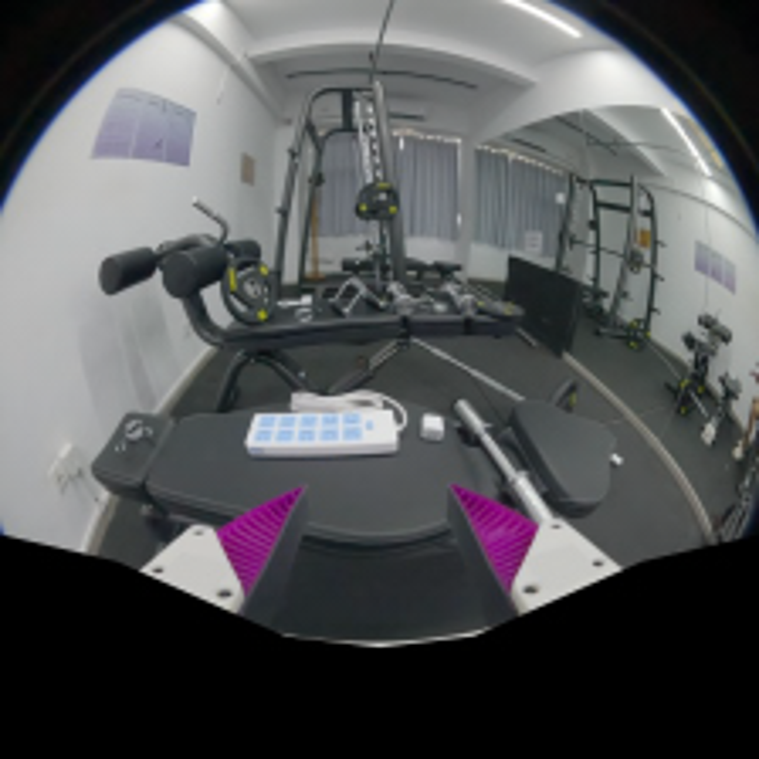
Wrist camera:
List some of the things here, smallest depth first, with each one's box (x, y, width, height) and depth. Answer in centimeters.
1. white power strip: [244, 410, 156, 47], 56.8 cm
2. white power adapter: [420, 413, 24, 27], 59.5 cm
3. grey curtain: [319, 132, 138, 109], 370.4 cm
4. grey curtain: [474, 149, 95, 109], 396.2 cm

